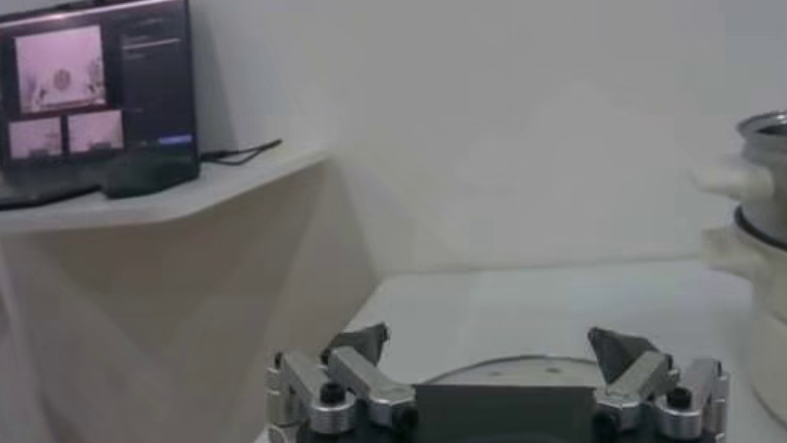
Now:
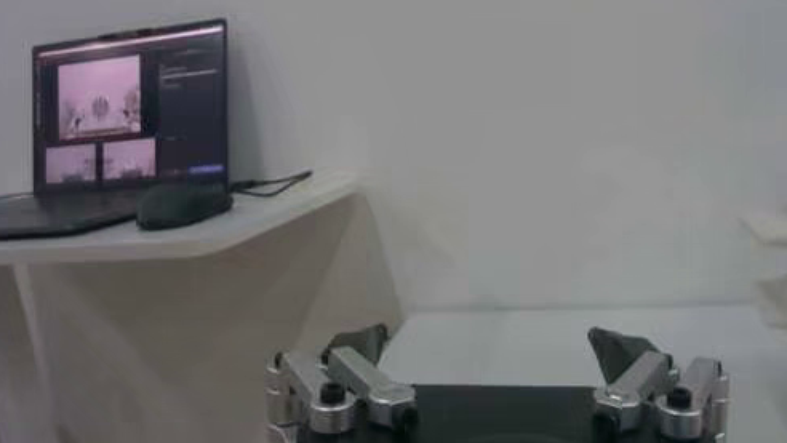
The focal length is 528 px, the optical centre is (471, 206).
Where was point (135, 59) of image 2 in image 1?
[94, 30]
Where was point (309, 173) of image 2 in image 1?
[279, 141]
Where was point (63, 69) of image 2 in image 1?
[20, 41]
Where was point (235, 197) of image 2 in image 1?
[204, 166]
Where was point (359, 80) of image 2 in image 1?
[325, 46]
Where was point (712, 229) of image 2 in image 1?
[675, 186]
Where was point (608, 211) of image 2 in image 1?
[575, 172]
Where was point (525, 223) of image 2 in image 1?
[494, 185]
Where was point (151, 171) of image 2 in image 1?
[119, 144]
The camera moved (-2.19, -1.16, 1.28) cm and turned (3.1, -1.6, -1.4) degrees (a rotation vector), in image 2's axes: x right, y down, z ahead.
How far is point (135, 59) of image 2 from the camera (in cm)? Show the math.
In image 1: (94, 30)
Lens distortion: small
With the camera's turn undone = (94, 30) rotated by (-3.1, 1.6, 1.4) degrees = (126, 56)
Shift in x = 126 - 135 = -9 px, too small to triangulate
Depth by eye ≈ 80.3 cm
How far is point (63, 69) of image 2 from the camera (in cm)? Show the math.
In image 1: (20, 41)
Lens distortion: small
With the camera's turn undone = (20, 41) rotated by (-3.1, 1.6, 1.4) degrees = (55, 65)
Shift in x = 55 - 63 = -8 px, too small to triangulate
Depth by eye ≈ 83.3 cm
